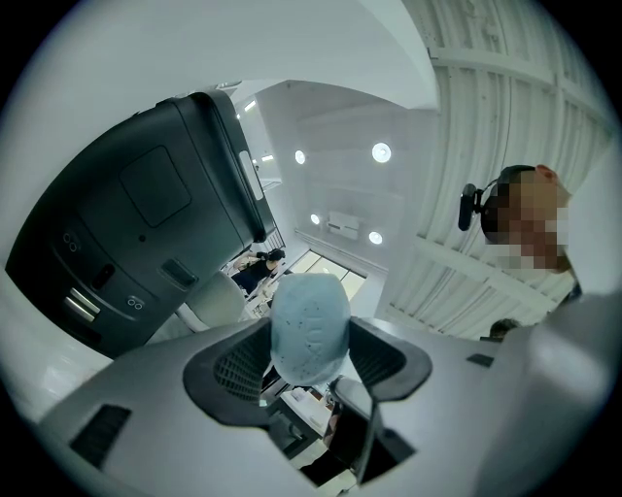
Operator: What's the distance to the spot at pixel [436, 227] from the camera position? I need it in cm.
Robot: I'd estimate 140.3cm.
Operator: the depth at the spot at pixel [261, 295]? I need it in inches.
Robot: That's 65.4in.
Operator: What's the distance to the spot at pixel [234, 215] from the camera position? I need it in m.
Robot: It's about 0.395m away.
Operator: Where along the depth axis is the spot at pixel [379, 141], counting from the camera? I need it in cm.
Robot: 287.2cm or so.
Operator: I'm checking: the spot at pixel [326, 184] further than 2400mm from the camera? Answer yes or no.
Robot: yes
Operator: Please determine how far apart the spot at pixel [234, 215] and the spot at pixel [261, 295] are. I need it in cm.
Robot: Looks like 147.3cm.
